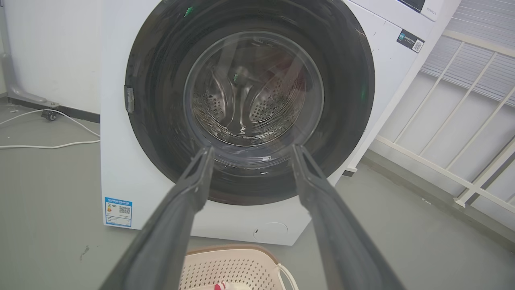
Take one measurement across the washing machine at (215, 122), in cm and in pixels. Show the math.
Real size ≈ 62.1 cm
Edge pixels: (101, 122), (375, 122)
Size in pixels = 375 − 101 = 274 px
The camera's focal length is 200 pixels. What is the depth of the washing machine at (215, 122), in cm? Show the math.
Depth = focal length × real size / size in pixels = 200 × 62.1 / 274 = 45.3 cm
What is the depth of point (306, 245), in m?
0.766
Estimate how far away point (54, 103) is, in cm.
90.4
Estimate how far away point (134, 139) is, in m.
0.434
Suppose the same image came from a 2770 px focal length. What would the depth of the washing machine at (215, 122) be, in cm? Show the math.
Depth = focal length × real size / size in pixels = 2770 × 62.1 / 274 = 627.8 cm
